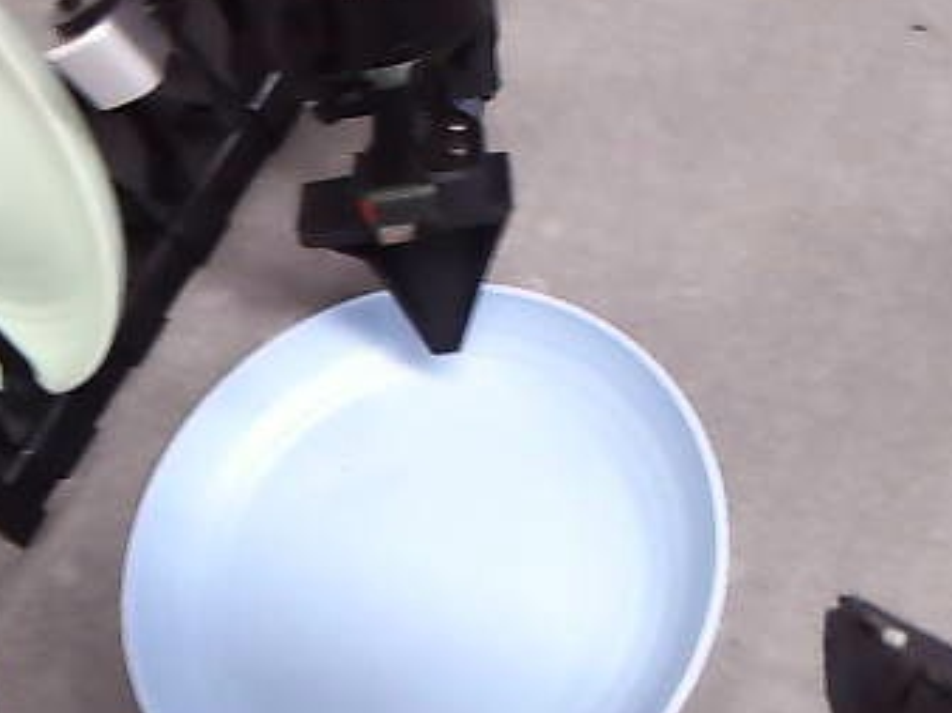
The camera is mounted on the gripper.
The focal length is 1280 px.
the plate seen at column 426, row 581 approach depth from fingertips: 10.4 inches
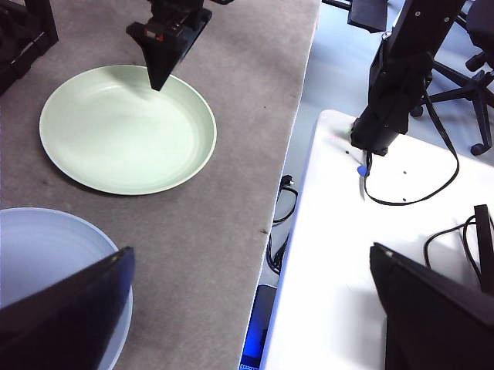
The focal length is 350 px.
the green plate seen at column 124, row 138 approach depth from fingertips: 12.5 inches
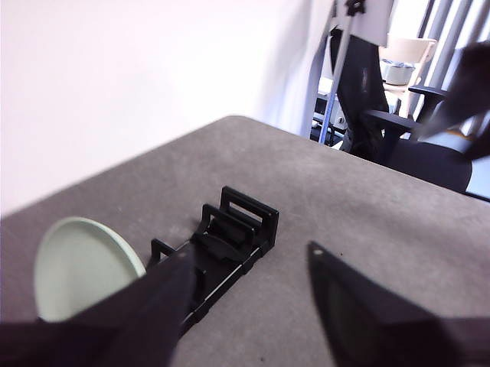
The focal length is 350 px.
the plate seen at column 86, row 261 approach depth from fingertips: 9.3 inches
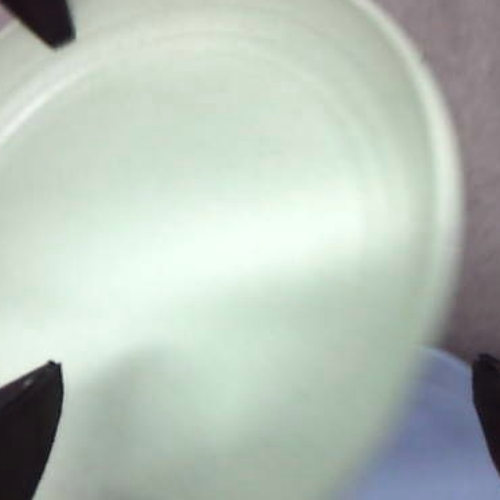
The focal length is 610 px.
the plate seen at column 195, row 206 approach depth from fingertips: 2.4 inches
